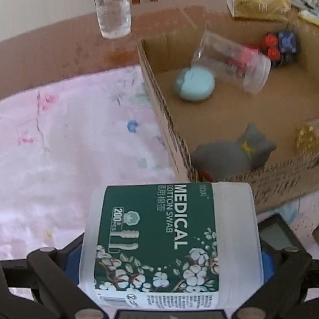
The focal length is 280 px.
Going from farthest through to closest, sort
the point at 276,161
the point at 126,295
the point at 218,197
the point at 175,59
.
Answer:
the point at 175,59 > the point at 276,161 > the point at 218,197 > the point at 126,295

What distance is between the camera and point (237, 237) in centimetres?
11.4

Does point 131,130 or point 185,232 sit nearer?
point 185,232

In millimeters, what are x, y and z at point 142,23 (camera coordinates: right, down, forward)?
(-37, -287, 528)

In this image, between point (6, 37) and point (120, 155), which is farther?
point (6, 37)

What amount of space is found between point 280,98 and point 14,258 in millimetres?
370

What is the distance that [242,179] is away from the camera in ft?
0.622

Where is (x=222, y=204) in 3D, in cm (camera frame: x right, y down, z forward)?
(2.9, 2.1, 12.5)

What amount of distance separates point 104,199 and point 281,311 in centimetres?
9.4

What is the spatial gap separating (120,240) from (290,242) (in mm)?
180

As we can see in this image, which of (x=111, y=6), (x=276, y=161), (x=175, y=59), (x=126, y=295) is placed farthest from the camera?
(x=111, y=6)

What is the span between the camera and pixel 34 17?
3.573 ft

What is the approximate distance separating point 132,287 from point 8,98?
1.331ft

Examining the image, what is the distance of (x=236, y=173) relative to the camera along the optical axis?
224 millimetres

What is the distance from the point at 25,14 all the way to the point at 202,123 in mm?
1206

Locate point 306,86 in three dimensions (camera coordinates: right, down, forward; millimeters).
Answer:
(211, -108, 348)

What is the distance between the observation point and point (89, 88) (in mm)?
388

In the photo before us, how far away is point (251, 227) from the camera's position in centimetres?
11.7

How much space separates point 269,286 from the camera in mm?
69

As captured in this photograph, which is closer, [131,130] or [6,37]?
[131,130]

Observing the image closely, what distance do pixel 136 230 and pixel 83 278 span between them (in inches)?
1.27

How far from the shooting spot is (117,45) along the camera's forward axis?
47.4cm

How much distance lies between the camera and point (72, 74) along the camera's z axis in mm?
427
